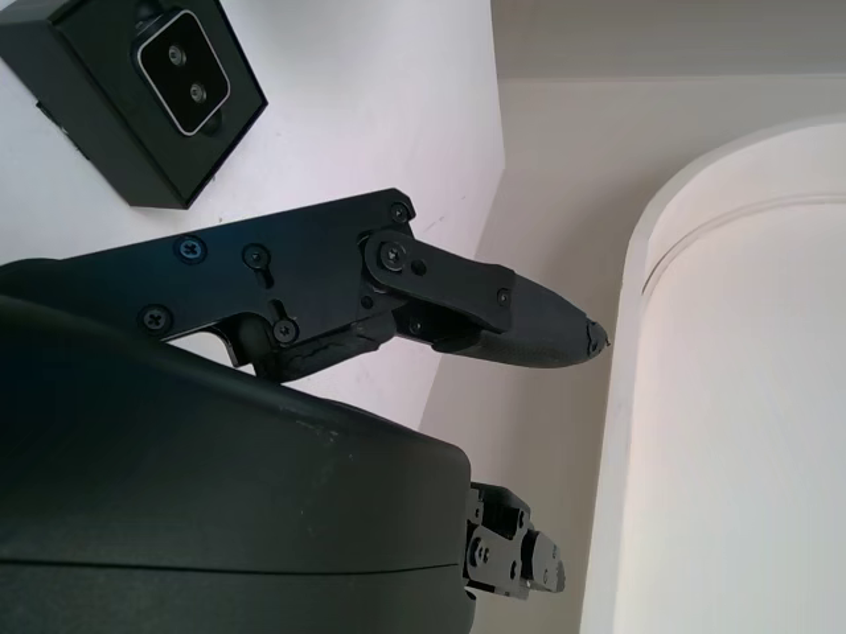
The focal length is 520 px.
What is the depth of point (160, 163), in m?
0.231
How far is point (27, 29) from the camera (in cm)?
18.5
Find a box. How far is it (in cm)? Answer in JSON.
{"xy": [132, 98], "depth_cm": 21.3}
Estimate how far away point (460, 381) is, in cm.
104.4
